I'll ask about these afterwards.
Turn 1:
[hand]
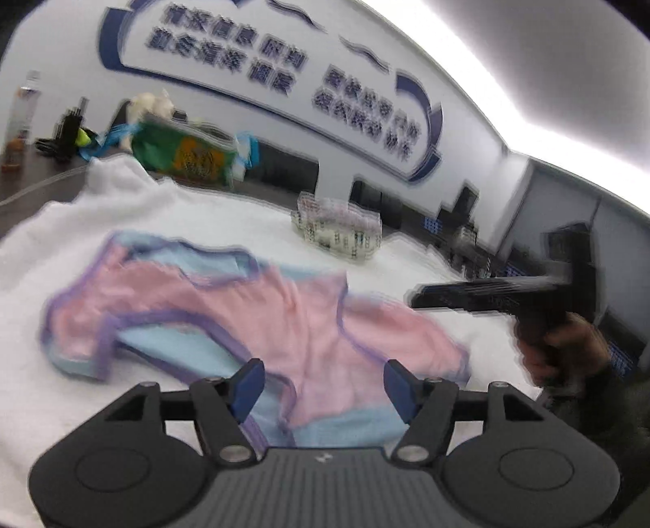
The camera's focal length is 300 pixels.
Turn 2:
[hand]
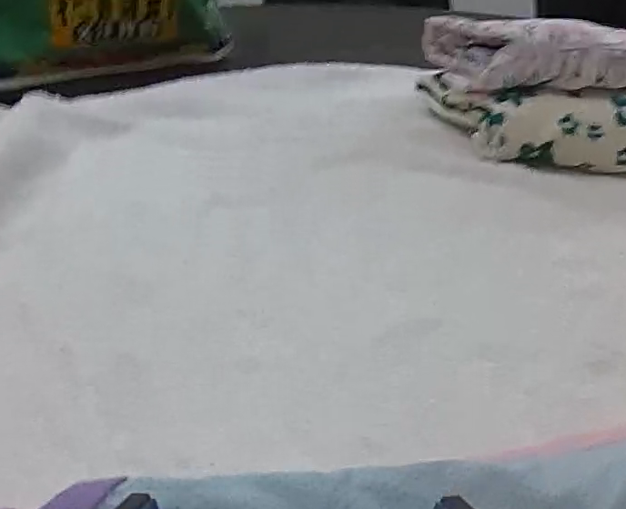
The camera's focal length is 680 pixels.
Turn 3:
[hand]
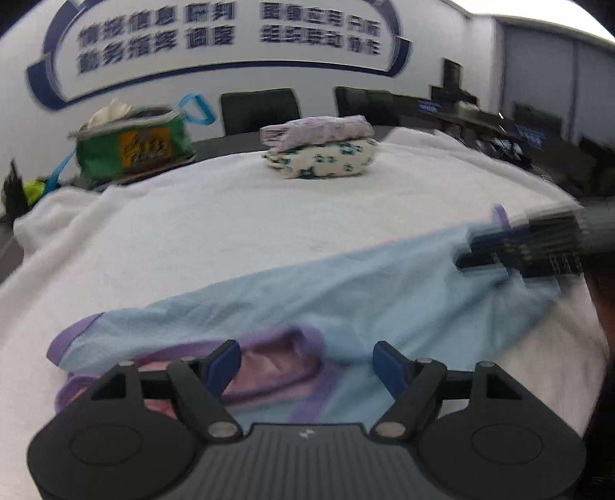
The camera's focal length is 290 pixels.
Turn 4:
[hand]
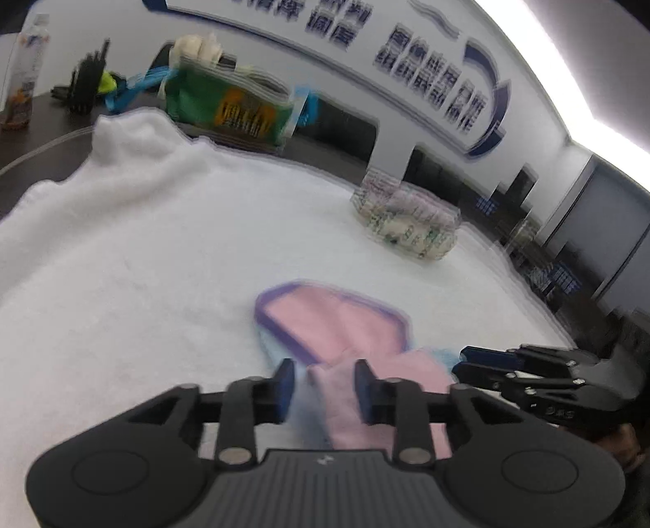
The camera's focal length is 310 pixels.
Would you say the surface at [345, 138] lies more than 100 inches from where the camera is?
nope
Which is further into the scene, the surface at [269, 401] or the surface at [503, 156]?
the surface at [503, 156]
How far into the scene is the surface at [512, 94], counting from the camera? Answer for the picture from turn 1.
about 99.2 inches
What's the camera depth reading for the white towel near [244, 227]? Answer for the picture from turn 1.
about 21.2 inches
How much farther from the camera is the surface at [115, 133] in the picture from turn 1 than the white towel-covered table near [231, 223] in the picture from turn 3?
8.6 inches
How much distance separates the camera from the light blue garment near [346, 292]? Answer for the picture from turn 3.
about 8.1 inches
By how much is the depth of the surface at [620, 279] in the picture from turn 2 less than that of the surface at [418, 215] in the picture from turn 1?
114.4 inches
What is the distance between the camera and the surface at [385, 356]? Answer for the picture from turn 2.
about 10.1 inches
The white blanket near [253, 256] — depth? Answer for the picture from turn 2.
about 12.4 inches
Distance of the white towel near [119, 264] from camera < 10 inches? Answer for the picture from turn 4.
yep
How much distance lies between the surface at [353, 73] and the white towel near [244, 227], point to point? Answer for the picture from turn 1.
about 108.2 inches
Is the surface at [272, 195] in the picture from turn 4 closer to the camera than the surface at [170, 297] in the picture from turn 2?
nope
